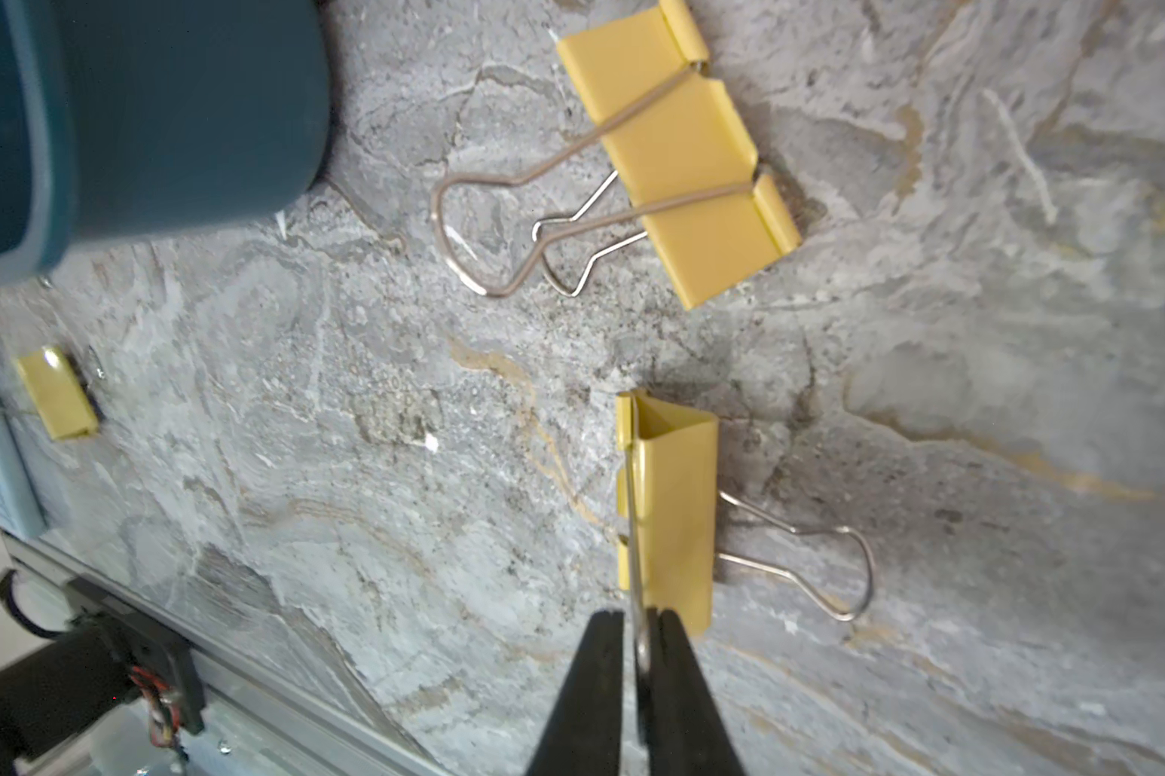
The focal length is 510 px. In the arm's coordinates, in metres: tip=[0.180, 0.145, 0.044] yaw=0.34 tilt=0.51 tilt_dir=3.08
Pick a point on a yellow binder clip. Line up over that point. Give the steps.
Yellow binder clip: pixel (670, 129)
Spot straight below the gripper: (677, 579)
Error right in the picture ~ -0.006 m
Error up in the picture ~ 0.085 m
Picture right, in the arm's axes = (cos(yaw), sin(yaw)) = (cos(0.34), sin(0.34)) = (0.943, 0.333)
Picture up, in the arm's axes = (-sin(yaw), cos(yaw)) = (-0.333, 0.943)
Move = error right * picture right + error up * picture up = -0.006 * (0.943, 0.333) + 0.085 * (-0.333, 0.943) = (-0.034, 0.078) m
New position = tip + move = (0.180, 0.145) + (-0.034, 0.078) = (0.146, 0.223) m
Length of the move = sqrt((-0.034)**2 + 0.078**2) = 0.085 m
Lined up before moving (within 0.02 m)? 0.085 >= 0.02, so no
